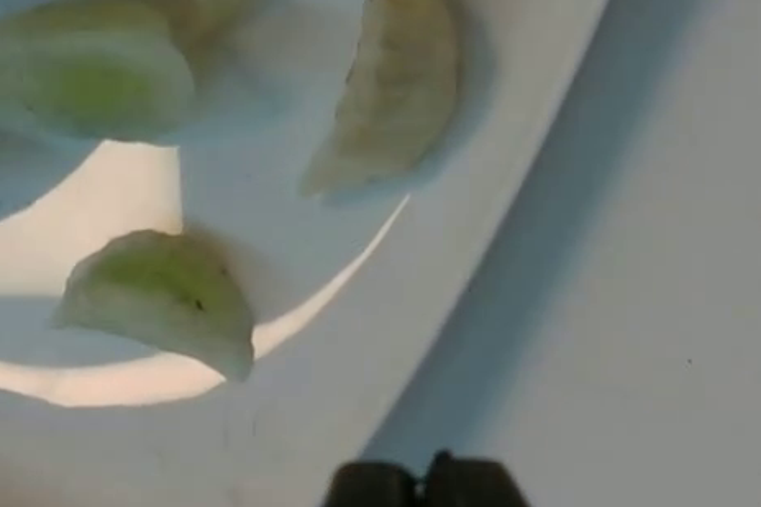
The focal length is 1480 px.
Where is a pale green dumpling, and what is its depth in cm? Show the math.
Location: (151, 294)
Endpoints: (78, 266), (253, 321)
Apparent span = √((253 - 78)² + (321 - 266)²) = 183 px
Physical span ≈ 4.2 cm
Depth = focal length · physical span / apparent span = 1480 · 4.2 / 183 = 34.0 cm
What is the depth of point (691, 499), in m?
0.30
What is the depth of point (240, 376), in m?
0.33
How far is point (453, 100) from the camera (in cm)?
31.3
